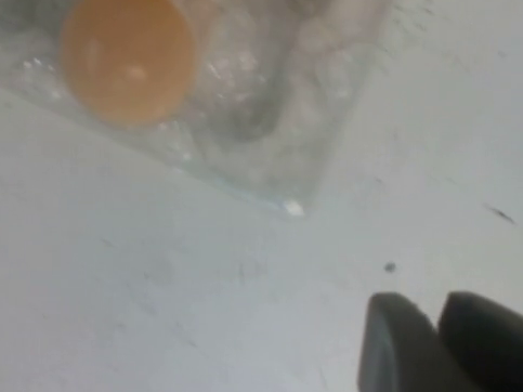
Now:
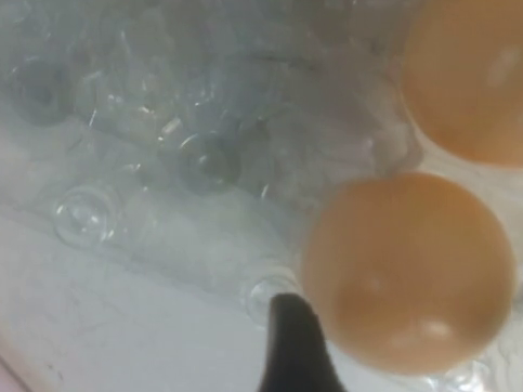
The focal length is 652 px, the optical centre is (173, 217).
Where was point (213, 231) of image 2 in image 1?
[18, 62]
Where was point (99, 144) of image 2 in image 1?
out of view
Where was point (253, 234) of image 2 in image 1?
[47, 64]
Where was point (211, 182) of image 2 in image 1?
[15, 21]
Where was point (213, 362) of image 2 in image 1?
[20, 169]
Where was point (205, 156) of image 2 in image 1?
[10, 0]
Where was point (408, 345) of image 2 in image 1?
[101, 80]
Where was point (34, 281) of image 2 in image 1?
out of view
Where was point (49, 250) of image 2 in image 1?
out of view
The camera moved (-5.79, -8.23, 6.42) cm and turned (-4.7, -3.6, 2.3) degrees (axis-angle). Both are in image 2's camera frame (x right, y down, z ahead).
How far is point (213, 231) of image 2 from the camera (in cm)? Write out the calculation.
Match in image 1: (18, 62)
Lens distortion: small
Without the rotation = (18, 62) rotated by (4.7, 3.6, -2.3) degrees = (51, 12)
Parallax in y = 12 - 231 = -219 px
Pixels from centre = 12 - 217 = -205 px
Depth = (focal length * move down - pixels from centre * move ahead) / parallax = (652 * (-8.23) - (-205) * 6.42) / (-219) = (-5365.96 - (-1316.1)) / (-219) = -4049.86 / (-219) = 18.5 cm
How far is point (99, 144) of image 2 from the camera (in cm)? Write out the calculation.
Match in image 1: out of view, so can't triangulate
Estimated depth: about 18.1 cm
